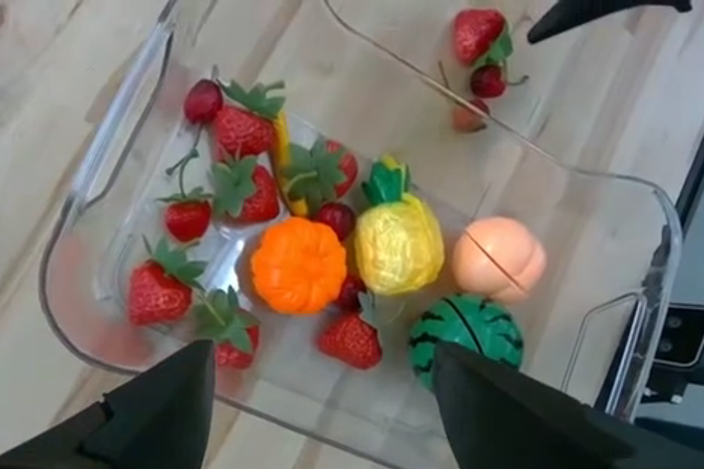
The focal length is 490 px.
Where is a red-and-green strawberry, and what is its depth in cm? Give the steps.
Position in the image: (165, 284)
Edges: (151, 323), (177, 250)
Size in pixels = sqrt((177 - 151)**2 + (323 - 250)**2) = 77 px
True size ~ 3.9 cm
Distance = focal length * true size / size in pixels = 490 * 3.9 / 77 = 24.8 cm
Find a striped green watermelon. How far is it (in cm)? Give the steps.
Position in the image: (466, 321)
Edges: (412, 347), (515, 324)
Size in pixels = sqrt((515 - 412)**2 + (347 - 324)**2) = 106 px
True size ~ 5.6 cm
Distance = focal length * true size / size in pixels = 490 * 5.6 / 106 = 25.9 cm
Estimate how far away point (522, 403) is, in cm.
7.4
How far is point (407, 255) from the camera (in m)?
0.26
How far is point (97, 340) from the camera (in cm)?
25.9
